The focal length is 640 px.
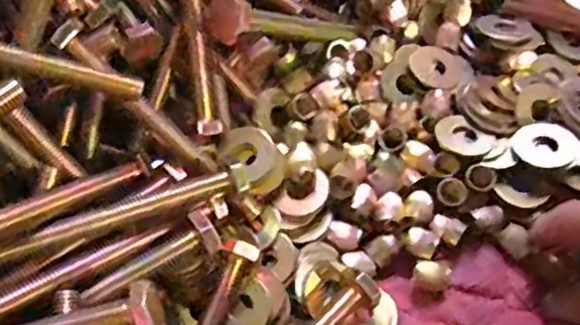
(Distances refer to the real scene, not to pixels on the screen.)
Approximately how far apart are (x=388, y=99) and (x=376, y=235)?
0.066 metres

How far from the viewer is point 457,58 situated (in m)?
0.316

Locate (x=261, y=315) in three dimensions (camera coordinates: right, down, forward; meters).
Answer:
(-0.012, 0.059, 0.243)

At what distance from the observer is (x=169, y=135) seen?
0.818 ft

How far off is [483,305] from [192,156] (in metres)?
0.132

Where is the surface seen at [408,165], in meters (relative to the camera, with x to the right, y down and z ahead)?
(0.051, 0.002, 0.287)

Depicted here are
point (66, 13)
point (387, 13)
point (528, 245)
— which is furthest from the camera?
point (387, 13)

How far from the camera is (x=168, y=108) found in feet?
0.922

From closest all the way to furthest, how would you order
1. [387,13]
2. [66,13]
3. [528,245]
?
[66,13], [528,245], [387,13]

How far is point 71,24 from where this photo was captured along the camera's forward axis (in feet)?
0.778

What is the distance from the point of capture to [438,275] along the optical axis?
0.855ft

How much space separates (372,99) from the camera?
30.0cm

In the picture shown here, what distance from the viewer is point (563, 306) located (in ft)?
0.850

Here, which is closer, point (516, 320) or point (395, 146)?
point (516, 320)

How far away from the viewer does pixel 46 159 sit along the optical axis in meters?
0.232

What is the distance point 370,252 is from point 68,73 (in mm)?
138

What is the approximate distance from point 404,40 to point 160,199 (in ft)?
0.498

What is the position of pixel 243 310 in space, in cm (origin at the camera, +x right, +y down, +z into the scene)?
(-1.9, 5.8, 24.4)

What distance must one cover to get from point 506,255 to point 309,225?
0.270ft

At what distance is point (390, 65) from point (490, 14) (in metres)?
0.061

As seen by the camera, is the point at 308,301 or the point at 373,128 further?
the point at 373,128

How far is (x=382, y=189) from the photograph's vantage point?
0.273 m
